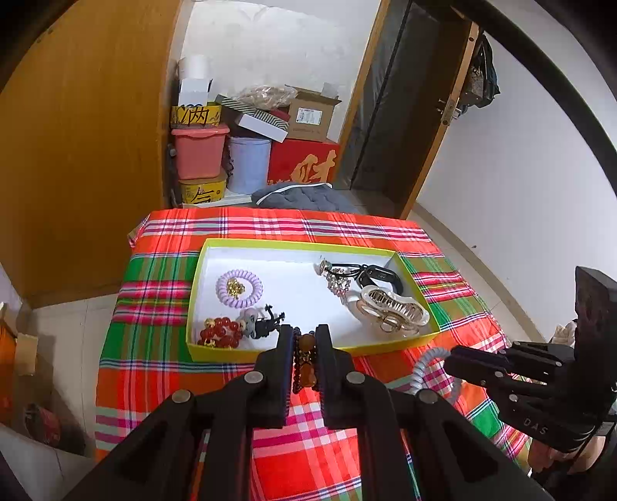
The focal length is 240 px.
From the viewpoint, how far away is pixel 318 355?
0.093m

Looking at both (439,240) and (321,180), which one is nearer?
(321,180)

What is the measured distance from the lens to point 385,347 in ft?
0.777

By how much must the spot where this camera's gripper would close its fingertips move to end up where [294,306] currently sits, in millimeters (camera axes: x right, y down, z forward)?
(-14, 9, 143)

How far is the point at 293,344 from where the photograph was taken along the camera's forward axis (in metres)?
0.109

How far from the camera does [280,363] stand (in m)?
0.089

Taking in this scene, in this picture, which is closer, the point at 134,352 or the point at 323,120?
the point at 134,352

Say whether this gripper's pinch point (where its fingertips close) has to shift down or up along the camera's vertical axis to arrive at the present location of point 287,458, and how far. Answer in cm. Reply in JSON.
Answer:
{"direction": "down", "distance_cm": 12.3}

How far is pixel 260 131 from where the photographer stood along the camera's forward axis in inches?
32.65

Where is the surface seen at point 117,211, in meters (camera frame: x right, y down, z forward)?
(-0.558, -0.169, 0.524)

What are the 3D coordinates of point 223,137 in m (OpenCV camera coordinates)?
(-0.313, -0.495, 0.759)

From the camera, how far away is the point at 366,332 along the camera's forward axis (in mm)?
267

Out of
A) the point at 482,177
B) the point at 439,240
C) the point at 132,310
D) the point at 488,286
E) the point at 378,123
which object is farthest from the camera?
the point at 439,240

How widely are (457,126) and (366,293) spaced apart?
6.405ft

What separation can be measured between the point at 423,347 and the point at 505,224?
1.671m

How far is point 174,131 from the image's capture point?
25.71 inches

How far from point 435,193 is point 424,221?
0.272 metres

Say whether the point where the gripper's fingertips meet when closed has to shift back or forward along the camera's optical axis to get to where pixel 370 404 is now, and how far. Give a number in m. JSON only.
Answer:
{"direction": "back", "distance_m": 0.066}

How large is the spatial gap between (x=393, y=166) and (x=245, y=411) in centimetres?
225.4

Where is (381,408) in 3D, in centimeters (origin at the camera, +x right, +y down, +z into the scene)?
(2.3, 4.4, 6.2)

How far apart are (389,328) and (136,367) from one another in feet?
0.896

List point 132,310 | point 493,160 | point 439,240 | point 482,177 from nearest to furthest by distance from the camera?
point 132,310 < point 493,160 < point 482,177 < point 439,240

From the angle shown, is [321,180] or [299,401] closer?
[299,401]

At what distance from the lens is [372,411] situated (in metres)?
0.061

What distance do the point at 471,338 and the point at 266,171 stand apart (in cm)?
99.7

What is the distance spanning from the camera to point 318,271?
32.6cm

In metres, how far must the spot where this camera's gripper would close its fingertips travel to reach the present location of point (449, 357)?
0.120
